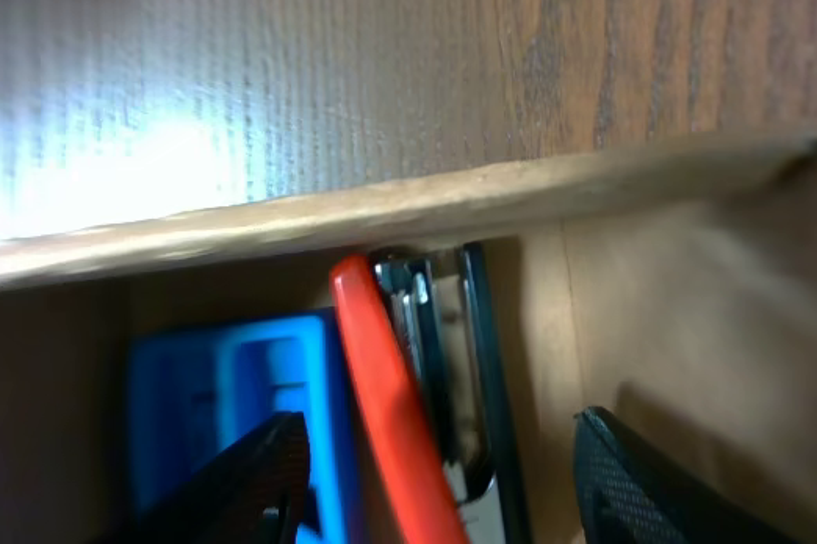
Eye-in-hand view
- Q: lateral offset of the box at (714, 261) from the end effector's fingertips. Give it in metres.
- right 0.083 m
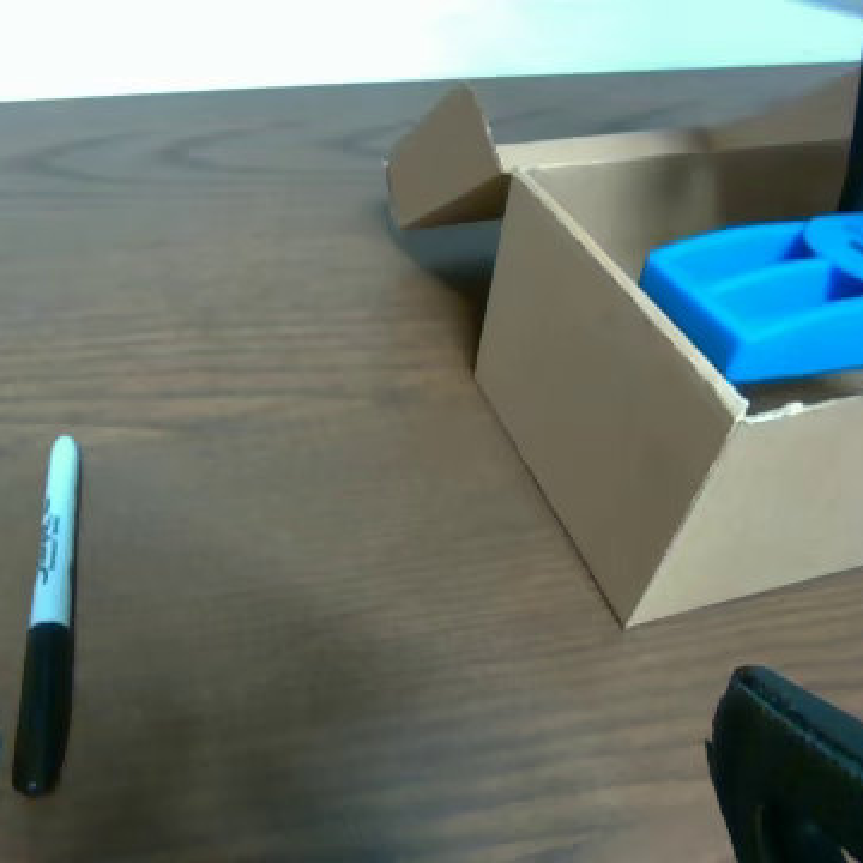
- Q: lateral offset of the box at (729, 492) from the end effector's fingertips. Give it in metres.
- right 0.108 m
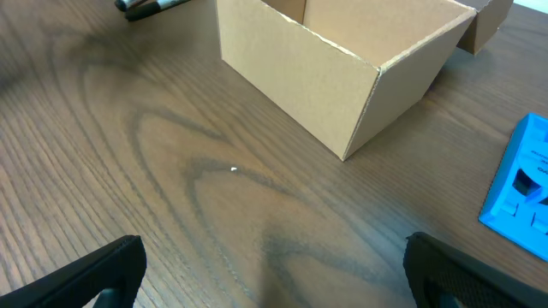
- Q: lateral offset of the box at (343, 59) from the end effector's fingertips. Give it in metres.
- right 0.048 m
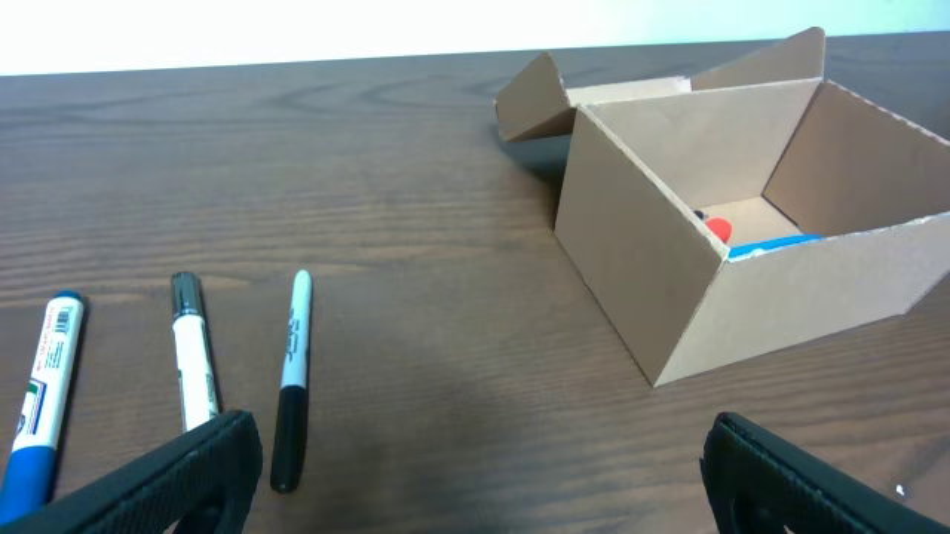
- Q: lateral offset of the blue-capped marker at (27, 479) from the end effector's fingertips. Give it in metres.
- left 0.190 m
